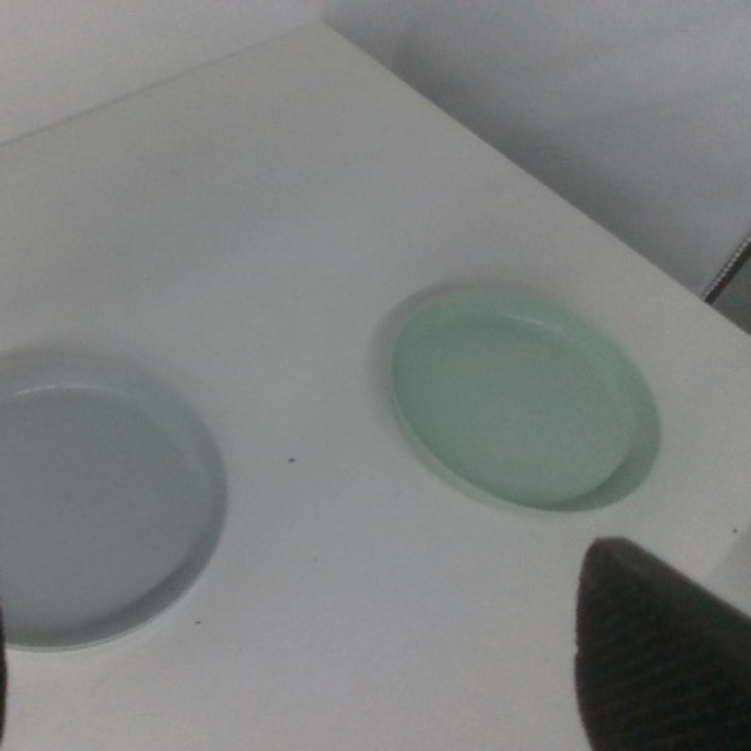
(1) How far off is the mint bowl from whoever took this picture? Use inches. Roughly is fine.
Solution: 26
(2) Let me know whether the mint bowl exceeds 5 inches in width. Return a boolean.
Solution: True
